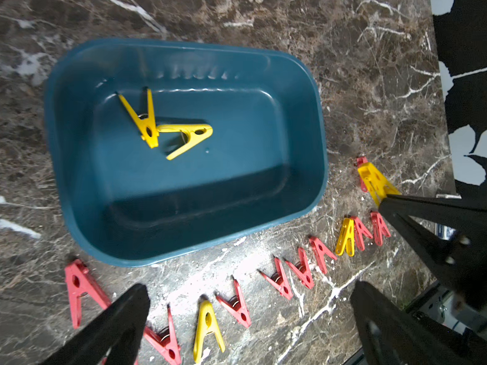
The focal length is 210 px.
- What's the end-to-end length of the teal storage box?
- roughly 246 mm
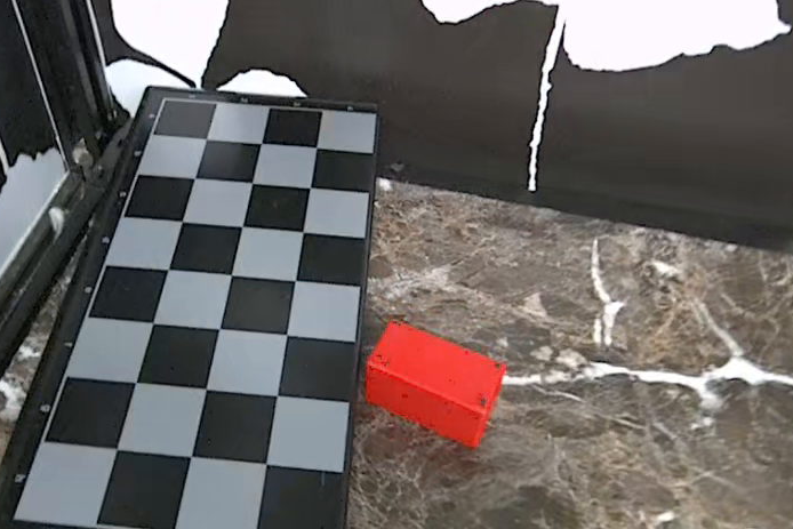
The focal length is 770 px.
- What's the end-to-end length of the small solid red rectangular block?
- roughly 59 mm
